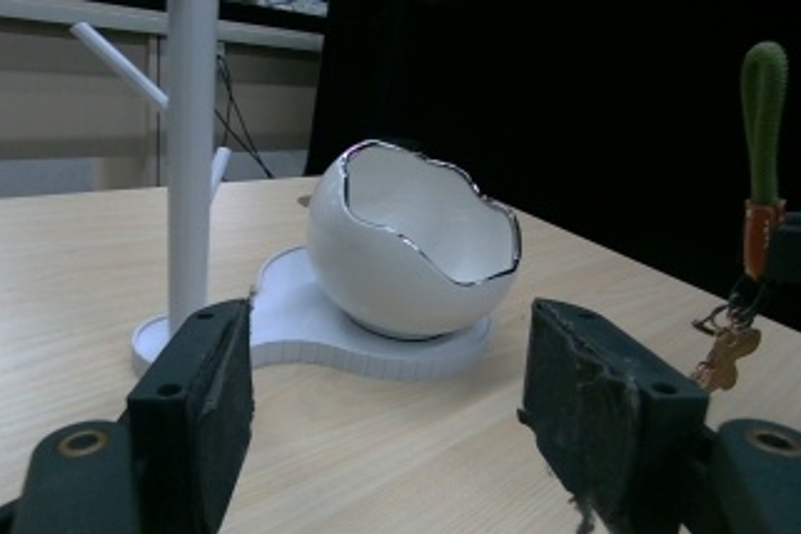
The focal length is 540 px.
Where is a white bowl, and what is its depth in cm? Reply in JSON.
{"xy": [445, 240], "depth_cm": 38.7}
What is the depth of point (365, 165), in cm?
34.1
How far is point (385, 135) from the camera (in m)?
1.454
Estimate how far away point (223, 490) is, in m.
0.081
